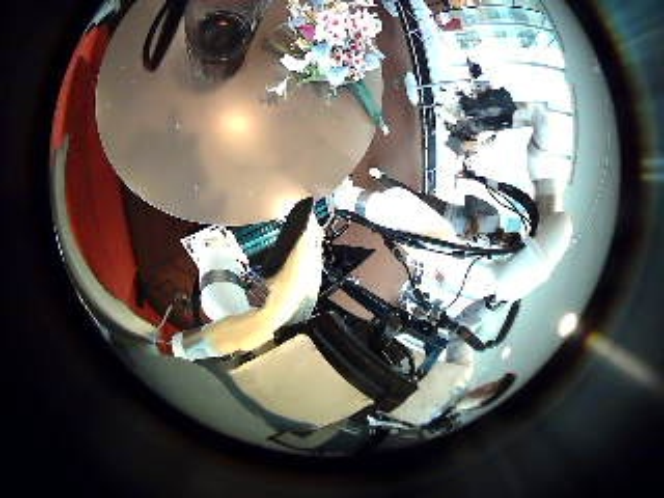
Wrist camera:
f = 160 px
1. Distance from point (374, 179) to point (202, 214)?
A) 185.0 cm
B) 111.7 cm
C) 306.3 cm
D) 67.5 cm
A) 185.0 cm
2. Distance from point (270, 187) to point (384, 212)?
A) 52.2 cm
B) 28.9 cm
B) 28.9 cm
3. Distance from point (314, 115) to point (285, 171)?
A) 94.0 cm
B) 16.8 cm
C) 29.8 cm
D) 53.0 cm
B) 16.8 cm
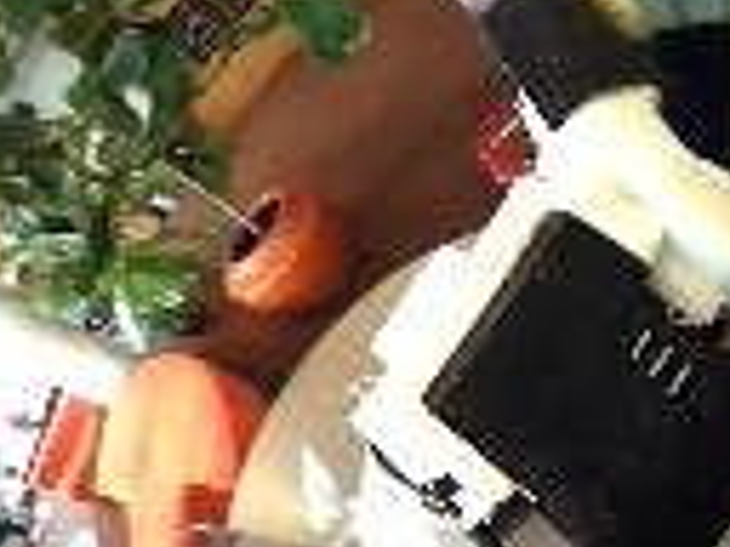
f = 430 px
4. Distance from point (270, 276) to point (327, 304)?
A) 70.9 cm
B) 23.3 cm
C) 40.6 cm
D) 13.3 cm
C) 40.6 cm
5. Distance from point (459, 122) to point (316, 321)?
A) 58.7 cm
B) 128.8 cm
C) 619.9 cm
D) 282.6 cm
B) 128.8 cm
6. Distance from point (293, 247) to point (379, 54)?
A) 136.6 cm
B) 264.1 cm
B) 264.1 cm
